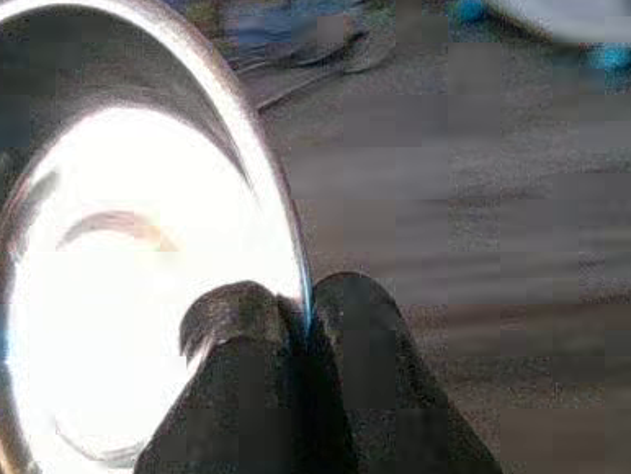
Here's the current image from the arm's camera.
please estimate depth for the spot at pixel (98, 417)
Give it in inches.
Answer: The depth is 5.6 in.
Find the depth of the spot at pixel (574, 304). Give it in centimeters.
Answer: Approximately 21.3 cm.
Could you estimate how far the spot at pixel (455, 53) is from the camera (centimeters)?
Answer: About 41.4 cm.
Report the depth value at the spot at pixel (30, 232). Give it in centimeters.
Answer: The camera is 15.6 cm from the spot at pixel (30, 232).
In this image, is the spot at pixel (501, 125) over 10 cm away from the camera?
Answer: Yes
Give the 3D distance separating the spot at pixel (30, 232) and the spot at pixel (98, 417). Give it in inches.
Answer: 1.9 in
